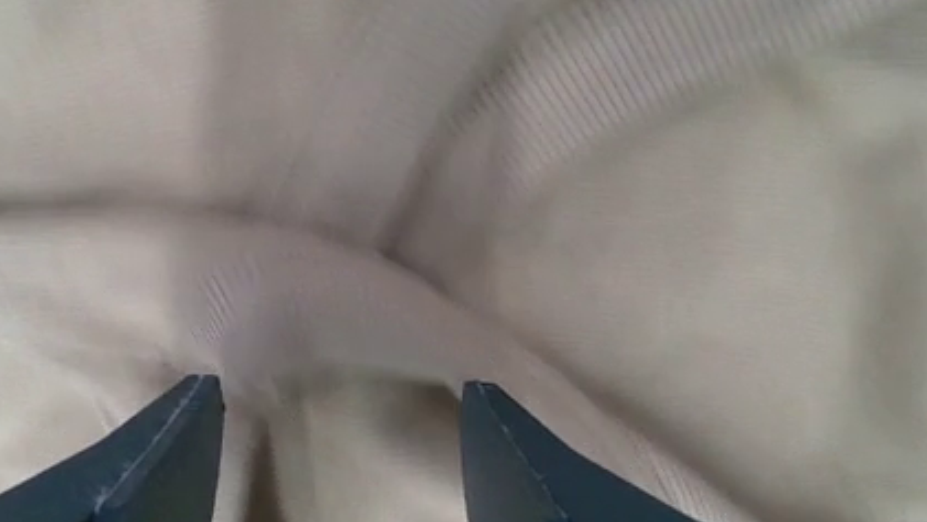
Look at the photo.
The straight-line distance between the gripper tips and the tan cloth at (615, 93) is 7.6 cm.
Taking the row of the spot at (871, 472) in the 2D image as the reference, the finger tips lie above it.
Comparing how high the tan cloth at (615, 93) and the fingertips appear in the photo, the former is higher.
